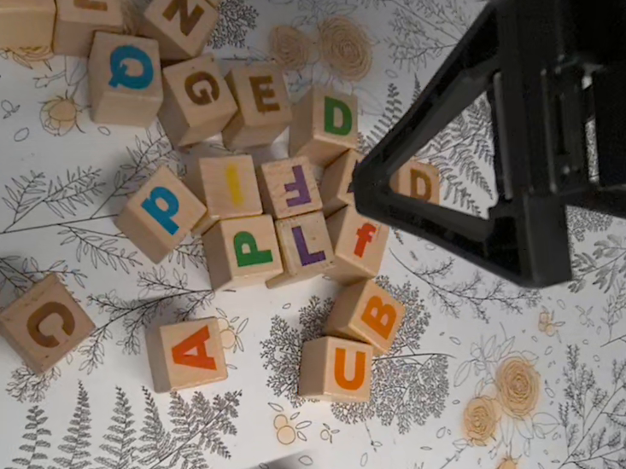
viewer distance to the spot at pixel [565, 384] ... 42 centimetres
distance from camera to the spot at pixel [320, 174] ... 36 centimetres
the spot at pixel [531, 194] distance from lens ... 15 centimetres
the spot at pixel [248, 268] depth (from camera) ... 29 centimetres
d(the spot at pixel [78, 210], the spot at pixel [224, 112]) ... 9 centimetres
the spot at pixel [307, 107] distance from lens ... 34 centimetres
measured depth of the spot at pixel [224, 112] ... 30 centimetres
